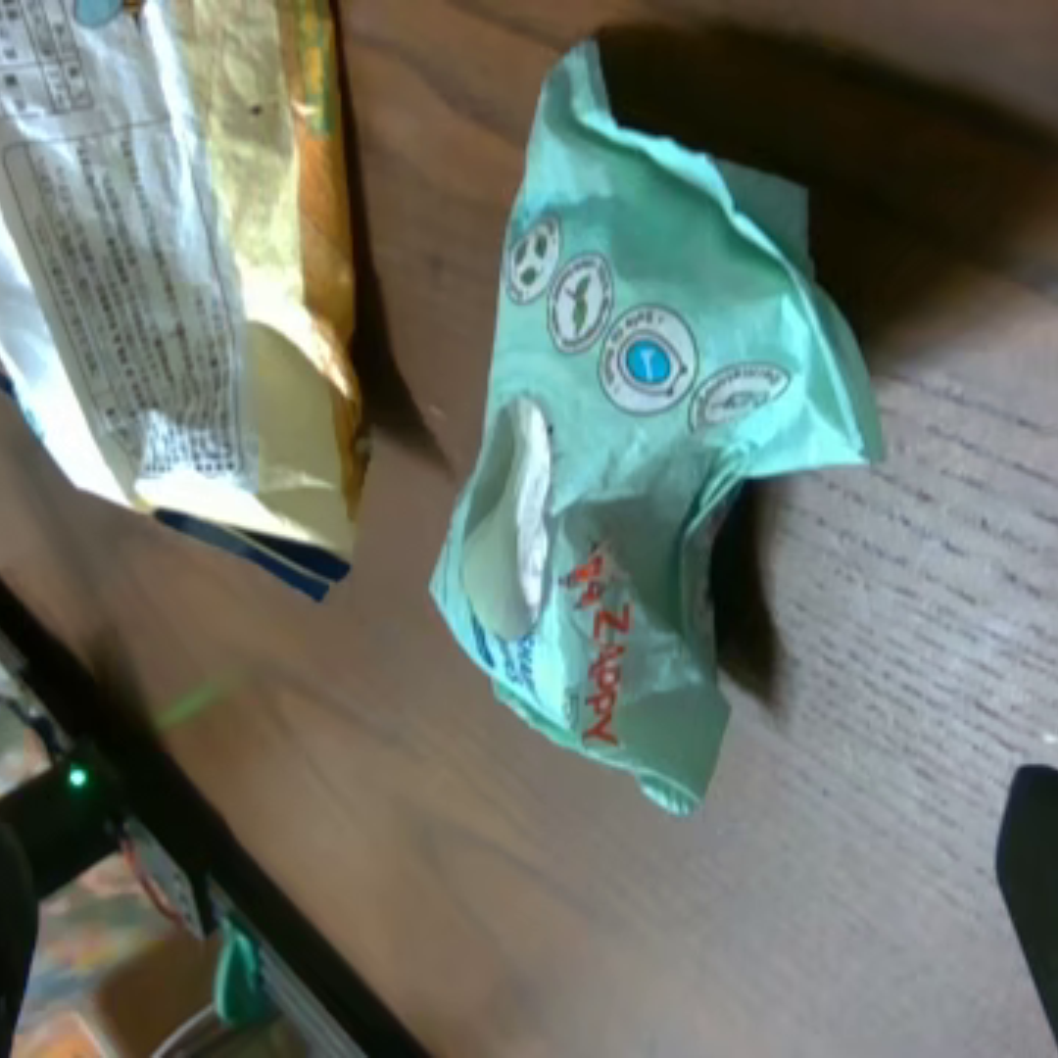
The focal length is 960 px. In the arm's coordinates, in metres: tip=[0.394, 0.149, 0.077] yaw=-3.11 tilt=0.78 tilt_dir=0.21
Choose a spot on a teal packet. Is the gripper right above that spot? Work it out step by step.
Teal packet: at (680, 386)
Where the gripper would land: (884, 535)
Gap right in the picture ≈ -0.019 m
Gap up in the picture ≈ 0.030 m
Picture right, in the arm's axes = (cos(yaw), sin(yaw)) = (cos(-3.11), sin(-3.11)) = (-1.000, -0.032)
Picture up, in the arm's axes = (-sin(yaw), cos(yaw)) = (0.032, -1.000)
Move = gap right × picture right + gap up × picture up = -0.019 × (-1.000, -0.032) + 0.030 × (0.032, -1.000) = (0.020, -0.029) m
Target = tip + move = (0.394, 0.149) + (0.020, -0.029) = (0.414, 0.120) m
Length of the move = √(0.020² + (-0.029)²) = 0.035 m
Lined up (within 0.02 m)? 0.035 ≥ 0.02, so no
